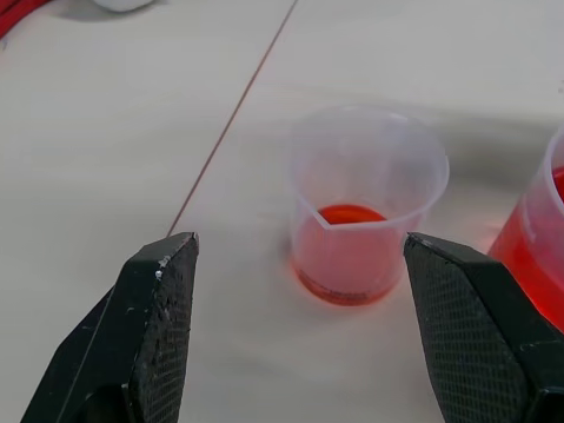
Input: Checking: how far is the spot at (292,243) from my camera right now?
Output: Around 27.1cm.
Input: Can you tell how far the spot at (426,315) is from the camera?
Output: Close to 9.4cm.
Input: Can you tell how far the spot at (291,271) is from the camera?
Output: I'd say 27.4cm.
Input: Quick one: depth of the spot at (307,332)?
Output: The depth is 25.2cm.
